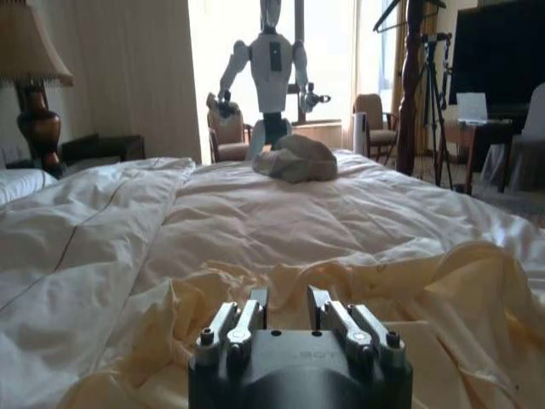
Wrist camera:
Operator: Quick check: how far is the surface at [527, 176] from the surface at [468, 229], in m? Number only.
Robot: 3.4
Operator: closer to camera: the surface at [38, 28] or the surface at [174, 94]?
Robot: surface at [38, 28]
Operator: The surface at [38, 28] to the surface at [510, 70], how far, in m? Number only.
Robot: 4.9
Operator: Say which is more distant from the camera: the surface at [468, 229] or the surface at [510, 70].
Robot: surface at [510, 70]
Operator: Tell me the distance from the camera to the surface at [191, 227]. Measure in m. Number only.
Robot: 0.8
Operator: The surface at [527, 176] closer than 7 m to the lens? Return a boolean.
Robot: true
